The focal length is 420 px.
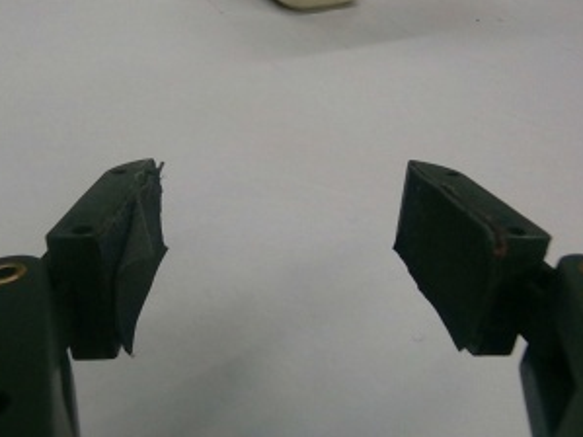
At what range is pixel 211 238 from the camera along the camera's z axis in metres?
0.162

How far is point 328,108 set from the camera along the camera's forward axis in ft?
0.763

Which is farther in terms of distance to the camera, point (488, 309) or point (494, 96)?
point (494, 96)

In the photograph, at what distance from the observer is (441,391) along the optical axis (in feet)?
0.471

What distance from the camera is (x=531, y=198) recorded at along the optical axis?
0.219 metres

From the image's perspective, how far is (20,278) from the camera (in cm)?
6.9

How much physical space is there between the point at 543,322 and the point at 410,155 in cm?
15.4

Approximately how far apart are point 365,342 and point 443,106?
16.8 centimetres

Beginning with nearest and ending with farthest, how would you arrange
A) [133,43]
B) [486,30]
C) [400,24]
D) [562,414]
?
[562,414]
[133,43]
[400,24]
[486,30]

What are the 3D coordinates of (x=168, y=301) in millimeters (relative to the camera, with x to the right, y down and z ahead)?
(-42, 28, 142)

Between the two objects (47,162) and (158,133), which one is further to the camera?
(158,133)

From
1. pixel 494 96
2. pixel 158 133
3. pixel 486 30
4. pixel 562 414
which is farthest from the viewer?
pixel 486 30

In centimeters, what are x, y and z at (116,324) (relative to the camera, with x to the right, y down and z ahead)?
(-3.4, 2.1, 7.9)

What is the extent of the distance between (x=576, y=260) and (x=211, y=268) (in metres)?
0.110

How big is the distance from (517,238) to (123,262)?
0.242 ft

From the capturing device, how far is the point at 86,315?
0.077 metres

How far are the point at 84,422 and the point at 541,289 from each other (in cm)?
11.6

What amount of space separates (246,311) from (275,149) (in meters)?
0.086

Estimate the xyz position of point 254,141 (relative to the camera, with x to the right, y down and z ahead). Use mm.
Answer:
(-18, -37, 203)

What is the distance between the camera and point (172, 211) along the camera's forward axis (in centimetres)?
16.6

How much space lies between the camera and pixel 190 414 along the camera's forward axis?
0.396 ft

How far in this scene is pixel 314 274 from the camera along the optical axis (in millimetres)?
162

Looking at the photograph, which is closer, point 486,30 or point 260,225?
point 260,225
